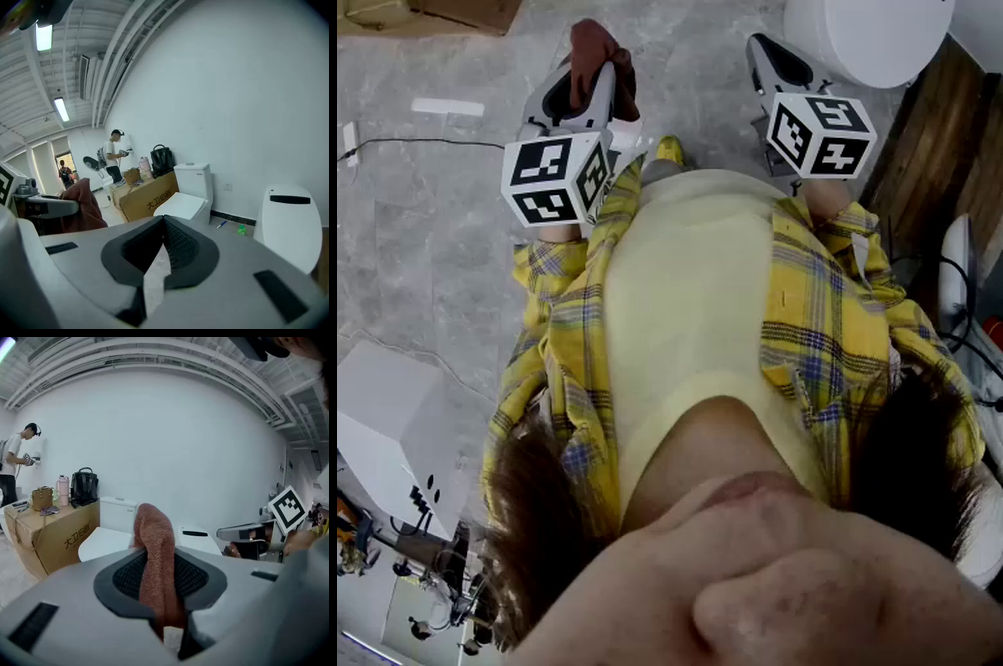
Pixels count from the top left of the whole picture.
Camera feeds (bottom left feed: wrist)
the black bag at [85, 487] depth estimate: 73.7 centimetres
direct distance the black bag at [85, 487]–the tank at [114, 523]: 44.5 centimetres
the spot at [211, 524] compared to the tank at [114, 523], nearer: the tank at [114, 523]
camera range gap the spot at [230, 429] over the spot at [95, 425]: 12.6 centimetres
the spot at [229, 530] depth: 19.0 centimetres
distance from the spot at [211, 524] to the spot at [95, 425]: 187.6 centimetres
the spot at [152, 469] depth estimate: 99.1 centimetres
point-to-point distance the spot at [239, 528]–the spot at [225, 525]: 128.2 centimetres
